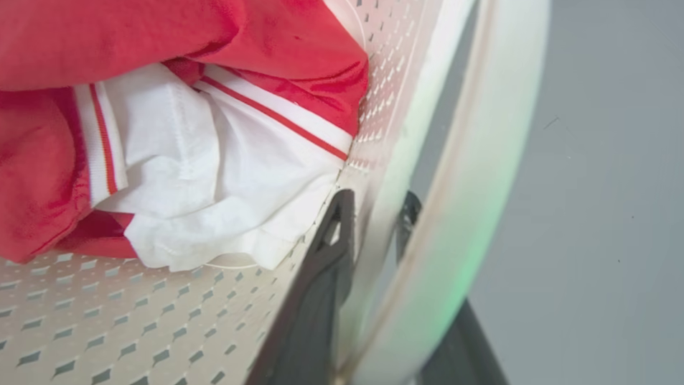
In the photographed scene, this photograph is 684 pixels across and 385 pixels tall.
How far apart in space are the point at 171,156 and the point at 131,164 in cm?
2.0

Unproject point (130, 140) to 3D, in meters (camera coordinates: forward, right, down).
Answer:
(0.190, -0.110, -0.027)

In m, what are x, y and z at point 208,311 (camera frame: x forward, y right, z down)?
(0.190, -0.069, 0.062)

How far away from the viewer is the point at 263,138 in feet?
0.674

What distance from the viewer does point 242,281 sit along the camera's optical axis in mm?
213

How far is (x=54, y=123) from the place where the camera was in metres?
0.170

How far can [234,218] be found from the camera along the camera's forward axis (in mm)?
210

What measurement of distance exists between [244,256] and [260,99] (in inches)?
3.73

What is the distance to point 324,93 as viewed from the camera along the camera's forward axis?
20.2 cm

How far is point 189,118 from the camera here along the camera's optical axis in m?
0.192

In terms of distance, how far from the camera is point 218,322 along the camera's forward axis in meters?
0.184

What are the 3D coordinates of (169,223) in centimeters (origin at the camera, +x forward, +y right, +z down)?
(20.3, -9.5, 1.7)

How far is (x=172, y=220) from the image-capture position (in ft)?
0.667

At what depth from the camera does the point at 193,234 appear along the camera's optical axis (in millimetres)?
206
